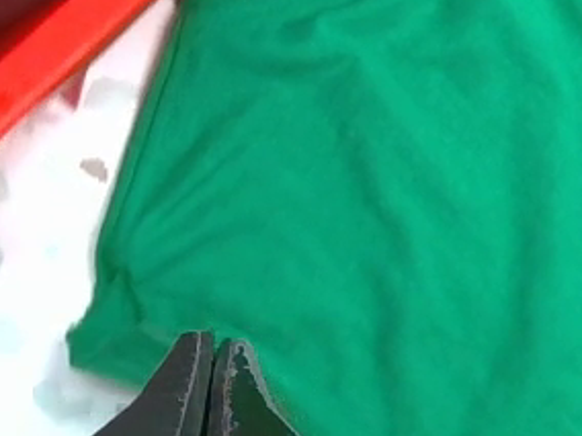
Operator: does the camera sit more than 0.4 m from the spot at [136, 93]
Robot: No.
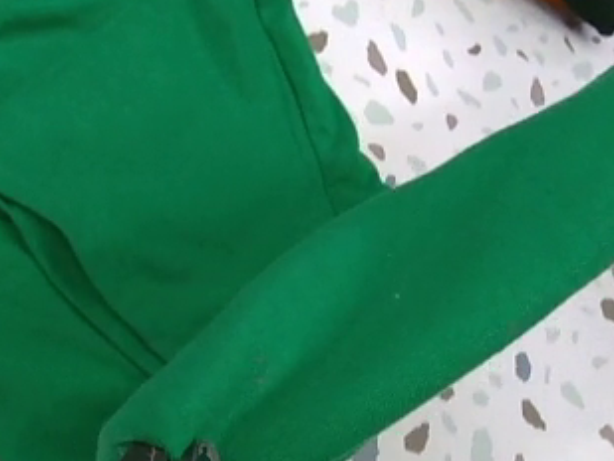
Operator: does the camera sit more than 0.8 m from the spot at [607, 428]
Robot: No.
